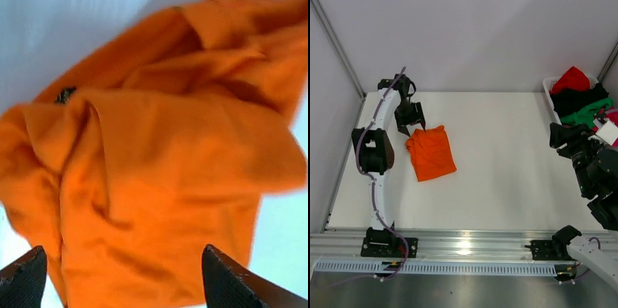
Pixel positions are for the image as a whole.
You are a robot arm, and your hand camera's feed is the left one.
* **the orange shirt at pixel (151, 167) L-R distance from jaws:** Right: 1.3 cm.
